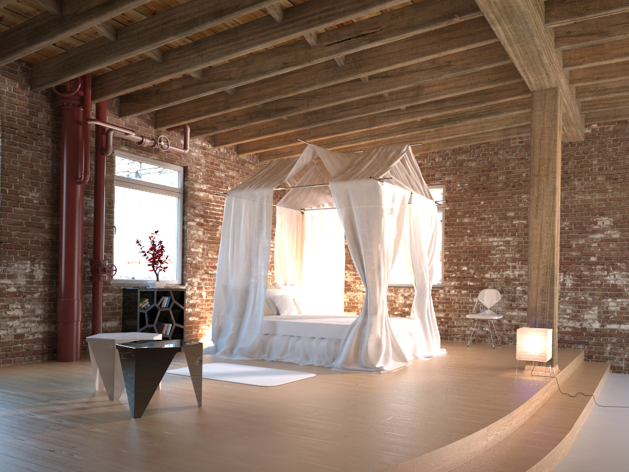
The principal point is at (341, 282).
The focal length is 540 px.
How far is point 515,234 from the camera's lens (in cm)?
866

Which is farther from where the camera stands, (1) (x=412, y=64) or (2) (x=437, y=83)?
(2) (x=437, y=83)

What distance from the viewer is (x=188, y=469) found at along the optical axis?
9.00 ft

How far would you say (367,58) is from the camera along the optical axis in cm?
598

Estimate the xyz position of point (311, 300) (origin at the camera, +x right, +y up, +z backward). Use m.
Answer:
(-0.46, -0.27, -8.31)

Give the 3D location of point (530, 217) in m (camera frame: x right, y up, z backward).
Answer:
(2.10, 0.72, -6.02)

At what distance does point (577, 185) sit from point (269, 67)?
5.01 meters

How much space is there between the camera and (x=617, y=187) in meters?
7.94

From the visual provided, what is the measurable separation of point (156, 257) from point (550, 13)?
18.3 feet

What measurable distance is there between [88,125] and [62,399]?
11.2ft

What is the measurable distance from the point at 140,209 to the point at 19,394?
12.1 ft

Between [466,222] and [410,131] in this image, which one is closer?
[410,131]

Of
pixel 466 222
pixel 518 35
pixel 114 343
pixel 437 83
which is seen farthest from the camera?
pixel 466 222

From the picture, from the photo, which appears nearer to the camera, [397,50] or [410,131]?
[397,50]

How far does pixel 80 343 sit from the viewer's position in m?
6.40

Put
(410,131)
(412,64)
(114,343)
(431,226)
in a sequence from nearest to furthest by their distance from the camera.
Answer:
1. (114,343)
2. (412,64)
3. (431,226)
4. (410,131)

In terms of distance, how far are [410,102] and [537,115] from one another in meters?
1.70

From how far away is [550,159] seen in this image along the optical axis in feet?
19.4

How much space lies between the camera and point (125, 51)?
17.5 ft

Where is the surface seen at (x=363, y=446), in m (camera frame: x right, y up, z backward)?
(0.13, -0.96, -3.18)

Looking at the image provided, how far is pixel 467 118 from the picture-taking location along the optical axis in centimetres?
781

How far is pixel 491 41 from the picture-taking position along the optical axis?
534 centimetres

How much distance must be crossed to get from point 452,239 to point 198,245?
13.7 ft
